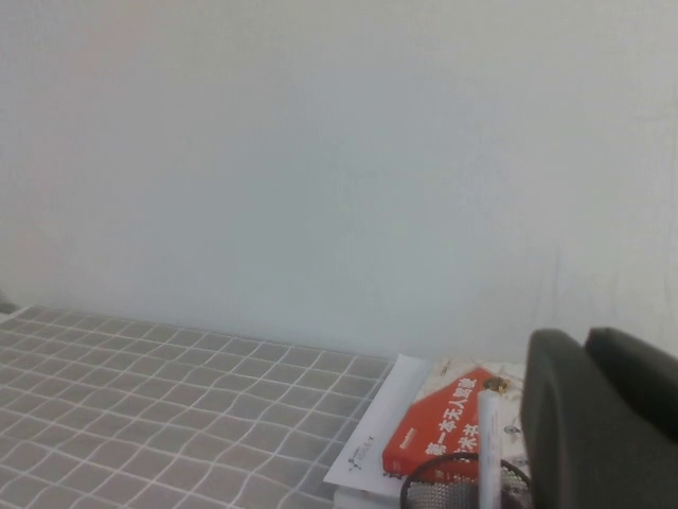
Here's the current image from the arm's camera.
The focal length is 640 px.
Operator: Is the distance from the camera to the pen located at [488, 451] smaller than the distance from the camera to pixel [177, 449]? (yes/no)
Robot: Yes
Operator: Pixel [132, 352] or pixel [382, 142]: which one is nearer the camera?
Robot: Pixel [382, 142]
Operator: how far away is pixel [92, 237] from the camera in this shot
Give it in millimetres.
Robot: ~1010 mm
